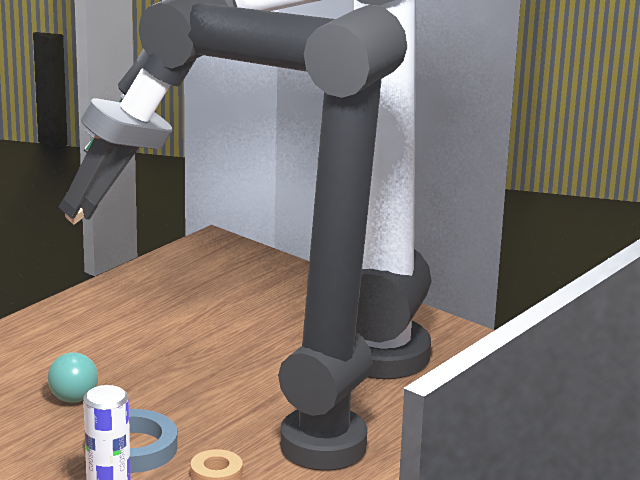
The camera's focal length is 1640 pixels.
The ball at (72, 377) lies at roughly 7.0 ft from the camera.
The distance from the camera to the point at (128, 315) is 7.9 ft.
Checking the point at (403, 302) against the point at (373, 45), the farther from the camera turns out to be the point at (403, 302).
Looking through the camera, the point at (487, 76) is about 11.8 ft away.
